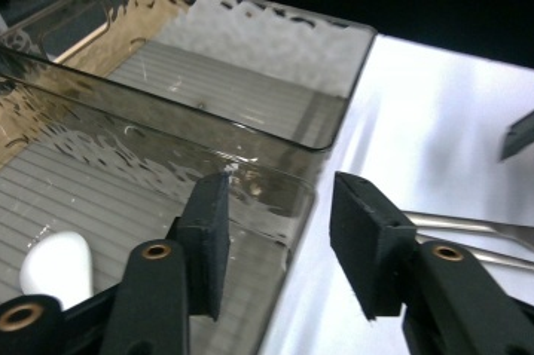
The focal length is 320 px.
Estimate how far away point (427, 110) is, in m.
0.318
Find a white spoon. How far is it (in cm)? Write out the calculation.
Position in the image: (55, 268)
Endpoints: (20, 270), (92, 270)
Size in pixels = 92 - 20 = 72 px
Real size: about 4.3 cm
Depth = focal length * real size / size in pixels = 320 * 4.3 / 72 = 19.1 cm
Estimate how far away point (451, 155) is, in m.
0.285
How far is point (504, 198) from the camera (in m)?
0.260
